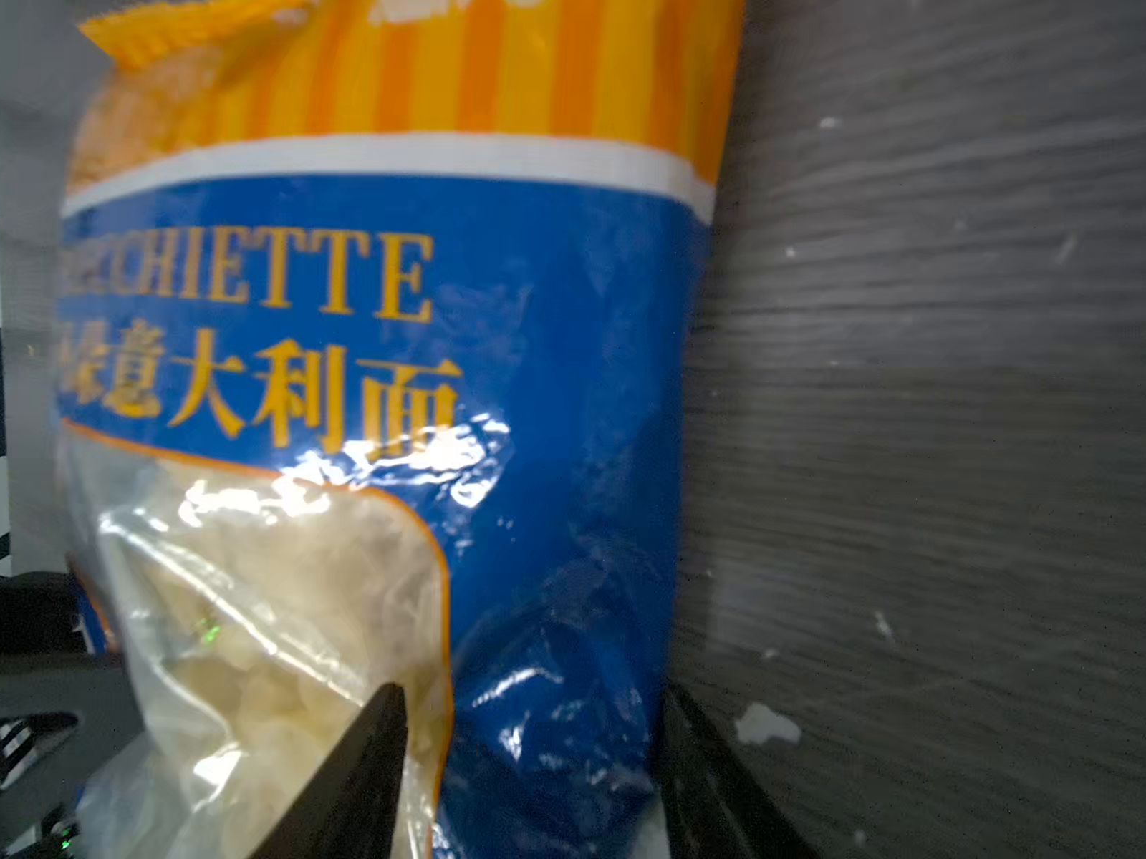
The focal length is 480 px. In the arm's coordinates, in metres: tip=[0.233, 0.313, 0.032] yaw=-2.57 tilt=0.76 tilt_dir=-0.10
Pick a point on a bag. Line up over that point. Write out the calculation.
Bag: at (402, 373)
Going straight down, the gripper lands at: (532, 708)
Offset right in the image ~ -0.008 m
Offset up in the image ~ 0.060 m
Image right, in the arm's axes = (cos(yaw), sin(yaw)) = (cos(-2.57), sin(-2.57)) = (-0.841, -0.541)
Image up, in the arm's axes = (-sin(yaw), cos(yaw)) = (0.541, -0.841)
Move = offset right * image right + offset up * image up = -0.008 * (-0.841, -0.541) + 0.060 * (0.541, -0.841) = (0.039, -0.046) m
Target = tip + move = (0.233, 0.313) + (0.039, -0.046) = (0.272, 0.267) m
Distance to move = sqrt(0.039**2 + (-0.046)**2) = 0.060 m
Lined up to begin with (within 0.02 m)? 0.060 >= 0.02, so no
